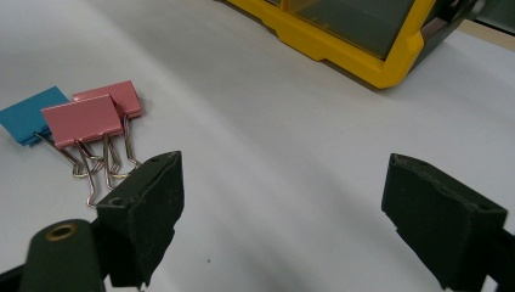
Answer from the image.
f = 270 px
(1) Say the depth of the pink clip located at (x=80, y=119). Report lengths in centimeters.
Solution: 17.7 cm.
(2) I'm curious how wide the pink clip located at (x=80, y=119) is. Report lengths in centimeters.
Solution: 2.7 cm.
